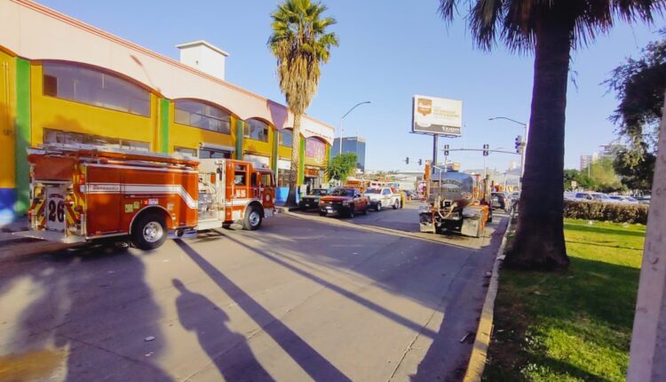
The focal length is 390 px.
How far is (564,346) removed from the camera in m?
4.44

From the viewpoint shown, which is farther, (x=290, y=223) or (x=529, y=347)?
(x=290, y=223)

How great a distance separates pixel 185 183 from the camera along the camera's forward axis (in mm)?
11359

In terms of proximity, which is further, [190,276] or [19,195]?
[19,195]

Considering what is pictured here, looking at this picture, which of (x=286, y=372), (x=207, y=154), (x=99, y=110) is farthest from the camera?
(x=207, y=154)

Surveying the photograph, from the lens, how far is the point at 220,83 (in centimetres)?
2309

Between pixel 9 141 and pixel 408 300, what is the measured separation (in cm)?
1465

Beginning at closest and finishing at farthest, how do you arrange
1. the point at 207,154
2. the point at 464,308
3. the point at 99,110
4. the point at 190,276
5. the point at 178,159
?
the point at 464,308 → the point at 190,276 → the point at 178,159 → the point at 99,110 → the point at 207,154

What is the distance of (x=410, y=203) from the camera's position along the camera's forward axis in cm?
4141

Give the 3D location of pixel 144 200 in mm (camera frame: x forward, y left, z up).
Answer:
(10094, 4903, -242)

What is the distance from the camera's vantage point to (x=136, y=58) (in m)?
17.5

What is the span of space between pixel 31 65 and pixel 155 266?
35.5ft

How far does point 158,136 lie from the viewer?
62.7 feet

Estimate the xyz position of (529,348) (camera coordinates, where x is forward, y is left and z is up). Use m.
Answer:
(4.45, -2.25, -1.80)

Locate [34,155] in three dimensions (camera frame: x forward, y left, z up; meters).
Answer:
(9.21, 7.08, 0.83)

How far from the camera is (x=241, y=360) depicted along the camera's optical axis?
424 cm

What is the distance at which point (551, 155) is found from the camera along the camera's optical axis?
8.31 metres

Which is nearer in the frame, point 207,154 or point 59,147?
point 59,147

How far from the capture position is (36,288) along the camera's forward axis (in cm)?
661

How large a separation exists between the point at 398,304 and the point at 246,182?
9.26 meters

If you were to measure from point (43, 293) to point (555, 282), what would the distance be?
8960mm

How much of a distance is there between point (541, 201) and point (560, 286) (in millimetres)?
2086

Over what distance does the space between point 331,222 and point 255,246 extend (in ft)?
24.8
